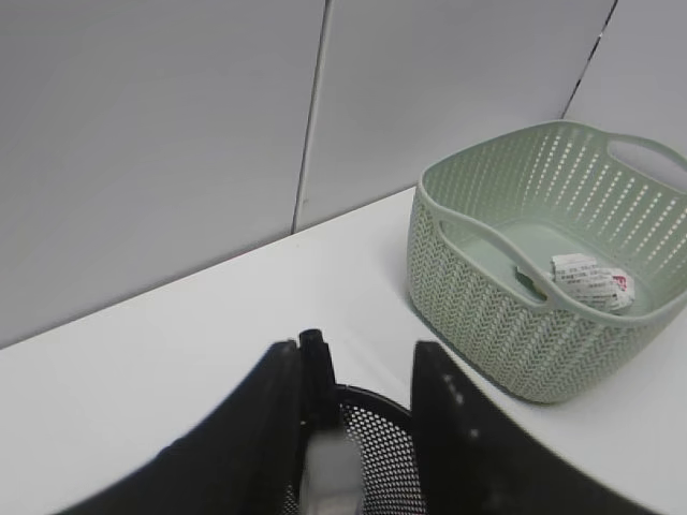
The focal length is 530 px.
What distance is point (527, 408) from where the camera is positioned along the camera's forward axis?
0.998 feet

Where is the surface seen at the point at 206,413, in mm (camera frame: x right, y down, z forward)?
(-69, 89, 268)

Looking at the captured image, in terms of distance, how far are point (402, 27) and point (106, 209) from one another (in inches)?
8.36

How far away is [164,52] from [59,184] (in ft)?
0.260

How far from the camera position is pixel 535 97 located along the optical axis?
53.0 cm

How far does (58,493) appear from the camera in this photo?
0.228 metres

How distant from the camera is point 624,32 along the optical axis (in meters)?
0.519

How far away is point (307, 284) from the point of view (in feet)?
1.161

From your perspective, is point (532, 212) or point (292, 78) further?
point (532, 212)

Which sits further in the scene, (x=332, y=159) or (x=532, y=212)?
(x=532, y=212)

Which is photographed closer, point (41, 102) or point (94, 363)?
point (41, 102)

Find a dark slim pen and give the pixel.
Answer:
(313, 359)

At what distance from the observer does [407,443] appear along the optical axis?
173 mm

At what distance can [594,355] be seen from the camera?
26.2cm

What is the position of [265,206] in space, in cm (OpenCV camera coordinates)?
(-5.3, -2.2, 35.6)

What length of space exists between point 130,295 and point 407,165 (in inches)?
9.51

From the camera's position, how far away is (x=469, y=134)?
0.486 meters

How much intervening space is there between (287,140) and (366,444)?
0.676 ft
